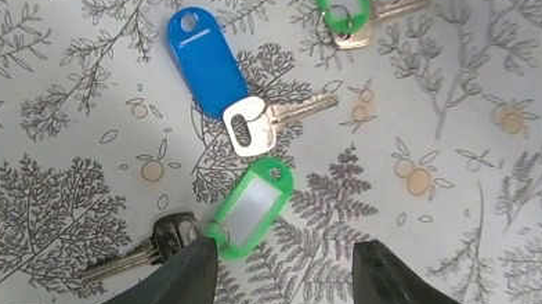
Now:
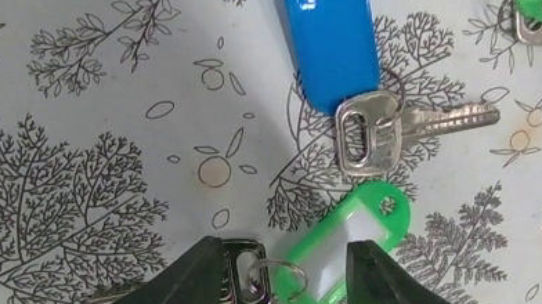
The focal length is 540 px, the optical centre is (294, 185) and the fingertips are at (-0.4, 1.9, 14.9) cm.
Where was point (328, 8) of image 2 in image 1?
[201, 52]
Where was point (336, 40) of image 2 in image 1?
[212, 71]
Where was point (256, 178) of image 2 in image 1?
[181, 170]
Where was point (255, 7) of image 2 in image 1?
[157, 61]
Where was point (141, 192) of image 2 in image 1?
[106, 193]
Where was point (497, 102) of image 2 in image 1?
[335, 91]
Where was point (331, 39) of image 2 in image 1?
[208, 71]
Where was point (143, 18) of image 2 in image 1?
[88, 81]
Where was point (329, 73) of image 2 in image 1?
[213, 93]
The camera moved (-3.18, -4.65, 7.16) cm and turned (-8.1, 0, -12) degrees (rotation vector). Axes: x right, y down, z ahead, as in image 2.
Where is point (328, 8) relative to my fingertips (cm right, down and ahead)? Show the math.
Same point in image 1: (201, 52)
Lens distortion: small
Without the rotation = (201, 52) rotated by (8.1, 0, 12) degrees = (236, -50)
Shift in x = 236 − 328 = -92 px
Pixels from centre = 236 − 294 = -58 px
Depth = (focal length × move right − pixels from centre × move ahead) ÷ shift = (540 × (-3.18) − (-58) × 7.16) ÷ (-92) = (-1717.2 − (-415.28)) ÷ (-92) = -1301.92 ÷ (-92) = 14.2 cm
Right of the camera = (x − centre x) × depth ÷ focal length = (328 − 294) × 14.2 ÷ 540 = 0.9 cm
Down from the camera = (y − centre y) × depth ÷ focal length = (8 − 185) × 14.2 ÷ 540 = -4.7 cm
Offset = (right, down, depth) − fingertips = (0.9, -4.7, 14.2) − (-0.4, 1.9, 14.9) = (1.3, -6.6, -0.7) cm
Would closing now pinch that exact spot? no
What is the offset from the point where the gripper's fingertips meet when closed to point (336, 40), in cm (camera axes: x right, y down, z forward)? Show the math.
Same point in image 1: (212, 71)
Lens distortion: small
Without the rotation = (212, 71) rotated by (8.1, 0, 12) degrees = (243, -27)
Shift in x = 243 − 336 = -93 px
Pixels from centre = 243 − 294 = -51 px
Depth = (focal length × move right − pixels from centre × move ahead) ÷ shift = (540 × (-3.18) − (-51) × 7.16) ÷ (-93) = (-1717.2 − (-365.16)) ÷ (-93) = -1352.04 ÷ (-93) = 14.5 cm
Right of the camera = (x − centre x) × depth ÷ focal length = (336 − 294) × 14.5 ÷ 540 = 1.1 cm
Down from the camera = (y − centre y) × depth ÷ focal length = (40 − 185) × 14.5 ÷ 540 = -3.9 cm
Offset = (right, down, depth) − fingertips = (1.1, -3.9, 14.5) − (-0.4, 1.9, 14.9) = (1.5, -5.8, -0.4) cm
Would closing now pinch that exact spot? no
